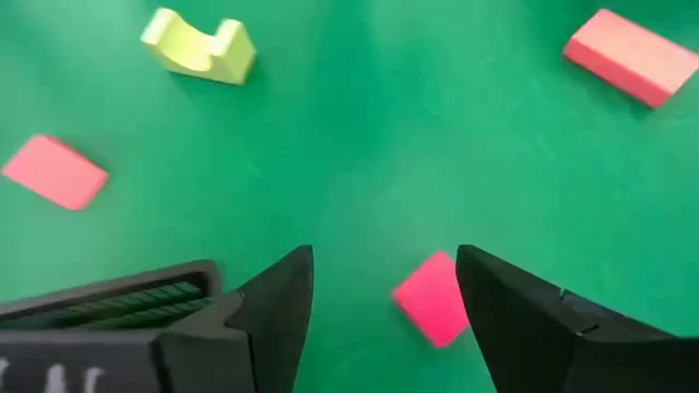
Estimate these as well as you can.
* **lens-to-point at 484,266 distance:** 9cm
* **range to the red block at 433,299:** 14cm
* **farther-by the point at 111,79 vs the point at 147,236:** 5cm
